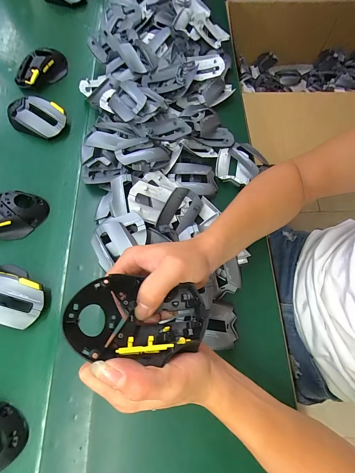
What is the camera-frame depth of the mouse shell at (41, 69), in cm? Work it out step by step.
Edge pixels: (16, 71), (67, 71)
Real span across the view ~ 10.2 cm
Span in pixels = 67 - 16 = 51 px
Focal length ~ 250 px
Distance = focal length * real span / span in pixels = 250 * 10.2 / 51 = 50.0 cm
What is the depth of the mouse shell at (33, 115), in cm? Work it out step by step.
Edge pixels: (8, 106), (67, 125)
Real span across the view ~ 11.2 cm
Span in pixels = sqrt((67 - 8)**2 + (125 - 106)**2) = 62 px
Distance = focal length * real span / span in pixels = 250 * 11.2 / 62 = 45.2 cm
